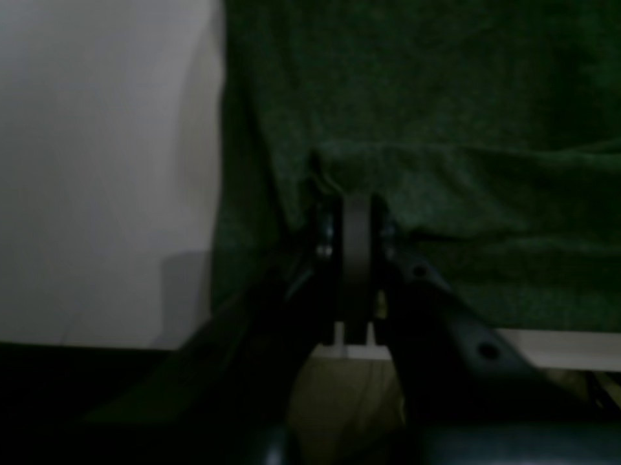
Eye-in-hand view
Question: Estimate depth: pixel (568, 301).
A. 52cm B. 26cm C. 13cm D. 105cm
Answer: C

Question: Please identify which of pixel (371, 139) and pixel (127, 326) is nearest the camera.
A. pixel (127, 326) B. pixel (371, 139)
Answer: B

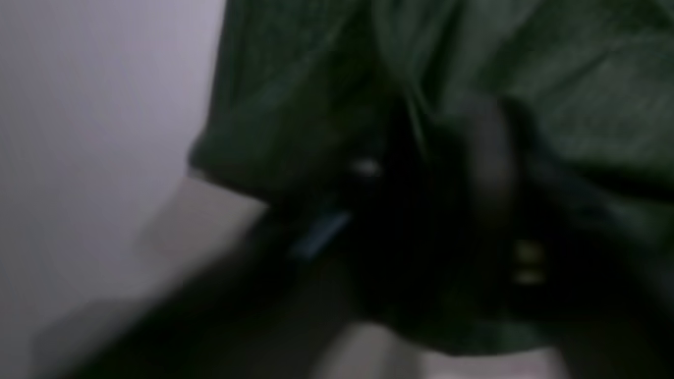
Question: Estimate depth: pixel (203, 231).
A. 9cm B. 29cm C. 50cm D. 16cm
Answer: D

